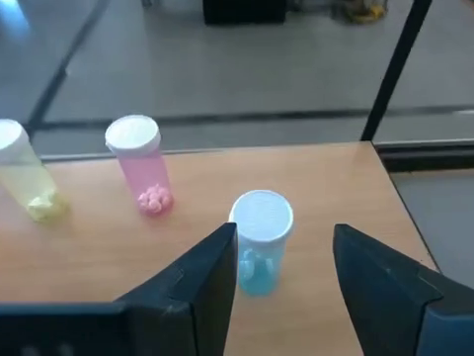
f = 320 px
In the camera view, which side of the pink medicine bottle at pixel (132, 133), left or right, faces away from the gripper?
left

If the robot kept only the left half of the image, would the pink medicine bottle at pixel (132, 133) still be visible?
yes

